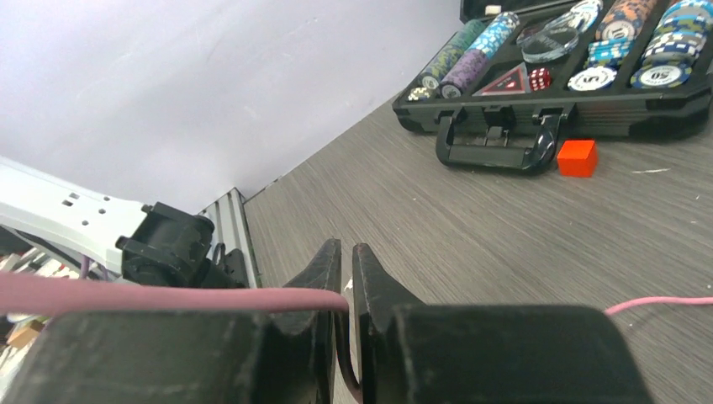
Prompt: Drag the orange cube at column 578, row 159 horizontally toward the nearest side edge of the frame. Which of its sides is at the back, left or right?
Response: left

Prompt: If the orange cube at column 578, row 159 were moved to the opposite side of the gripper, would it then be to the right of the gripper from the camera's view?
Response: no

